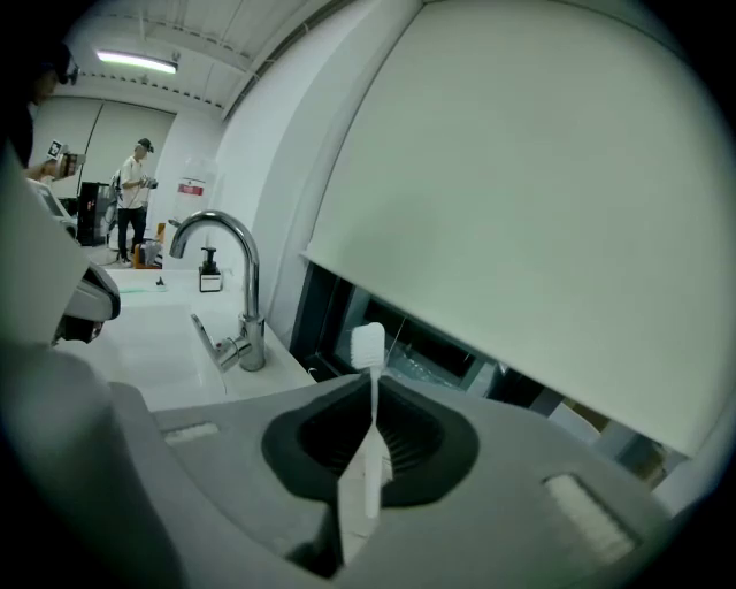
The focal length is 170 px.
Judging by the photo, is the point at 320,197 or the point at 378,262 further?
the point at 320,197

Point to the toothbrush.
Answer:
(370, 454)

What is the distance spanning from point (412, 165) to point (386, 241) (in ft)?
0.638

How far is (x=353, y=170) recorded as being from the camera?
1.461 feet

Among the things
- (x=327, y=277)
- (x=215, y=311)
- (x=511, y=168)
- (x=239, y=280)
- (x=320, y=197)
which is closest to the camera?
(x=511, y=168)

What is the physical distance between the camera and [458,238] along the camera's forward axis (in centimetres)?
31.0

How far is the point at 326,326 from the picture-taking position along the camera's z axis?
0.827 meters

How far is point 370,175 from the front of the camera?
0.414 metres

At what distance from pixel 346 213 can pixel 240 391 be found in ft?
1.572

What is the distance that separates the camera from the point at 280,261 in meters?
0.532

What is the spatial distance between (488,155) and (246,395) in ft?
2.095

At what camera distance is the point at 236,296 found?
17.48 inches

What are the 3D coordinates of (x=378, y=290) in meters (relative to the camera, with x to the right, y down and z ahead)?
(0.020, -0.003, 0.408)

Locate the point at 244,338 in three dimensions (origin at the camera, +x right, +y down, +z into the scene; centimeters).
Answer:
(-21.3, 8.0, 25.2)

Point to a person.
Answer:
(136, 197)

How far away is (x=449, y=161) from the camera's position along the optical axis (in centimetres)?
30.5

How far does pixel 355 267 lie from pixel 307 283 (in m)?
0.285

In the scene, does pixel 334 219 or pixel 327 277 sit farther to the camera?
pixel 327 277

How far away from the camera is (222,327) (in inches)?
13.55
